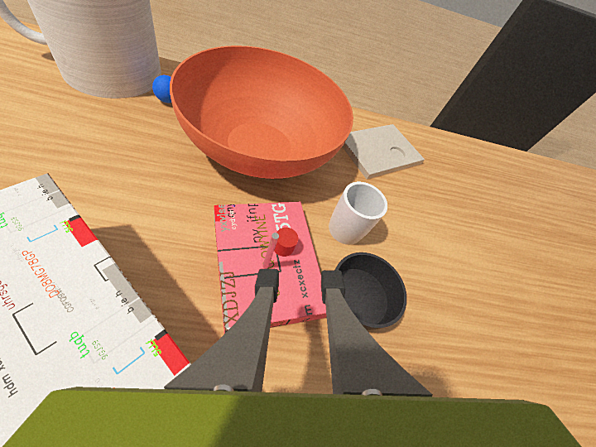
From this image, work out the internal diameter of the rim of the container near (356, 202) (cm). 3.3
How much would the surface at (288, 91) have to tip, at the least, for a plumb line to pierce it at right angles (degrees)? 51
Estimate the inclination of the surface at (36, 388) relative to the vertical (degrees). 90
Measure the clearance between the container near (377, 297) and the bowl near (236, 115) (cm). 7.9
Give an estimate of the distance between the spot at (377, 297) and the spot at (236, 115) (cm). 23.8
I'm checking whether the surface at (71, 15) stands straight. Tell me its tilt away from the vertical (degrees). 0
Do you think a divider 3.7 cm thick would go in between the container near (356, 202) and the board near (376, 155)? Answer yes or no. yes
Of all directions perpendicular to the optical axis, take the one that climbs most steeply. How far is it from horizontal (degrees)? 36
